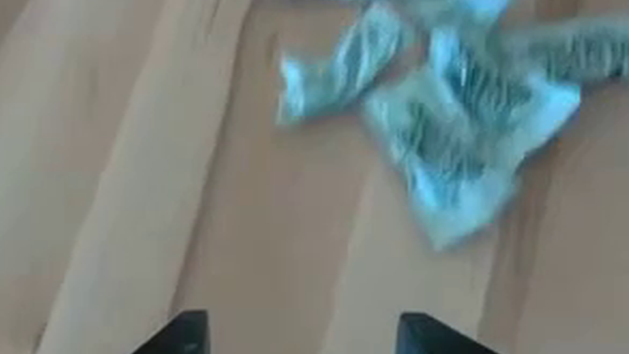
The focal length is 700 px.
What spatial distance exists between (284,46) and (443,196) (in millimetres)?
78

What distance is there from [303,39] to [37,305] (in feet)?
0.424

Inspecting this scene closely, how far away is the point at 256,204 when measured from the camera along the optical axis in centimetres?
22.9

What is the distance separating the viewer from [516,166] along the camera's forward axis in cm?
22.7

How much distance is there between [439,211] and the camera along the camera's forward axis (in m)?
0.220

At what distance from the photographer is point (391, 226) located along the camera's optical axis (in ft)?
0.739

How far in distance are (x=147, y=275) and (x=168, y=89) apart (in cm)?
6.8

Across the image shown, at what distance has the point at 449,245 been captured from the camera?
0.222 m

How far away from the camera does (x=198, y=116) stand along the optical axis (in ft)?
0.791

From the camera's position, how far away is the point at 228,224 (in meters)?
0.227

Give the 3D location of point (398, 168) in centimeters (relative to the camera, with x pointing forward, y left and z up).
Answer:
(23.2, -2.6, 0.2)

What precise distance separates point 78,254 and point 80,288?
12mm

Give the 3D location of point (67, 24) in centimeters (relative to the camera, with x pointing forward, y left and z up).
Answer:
(25.6, 9.3, 5.7)

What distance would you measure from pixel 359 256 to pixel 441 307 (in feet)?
0.096

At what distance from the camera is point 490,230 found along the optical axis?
22.4cm

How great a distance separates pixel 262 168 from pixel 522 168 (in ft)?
0.274

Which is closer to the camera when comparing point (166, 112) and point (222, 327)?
point (222, 327)

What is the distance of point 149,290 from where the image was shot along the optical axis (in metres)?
0.220

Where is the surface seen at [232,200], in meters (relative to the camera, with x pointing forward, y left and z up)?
(0.230, 0.028, -0.008)

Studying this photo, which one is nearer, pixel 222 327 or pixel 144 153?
pixel 222 327
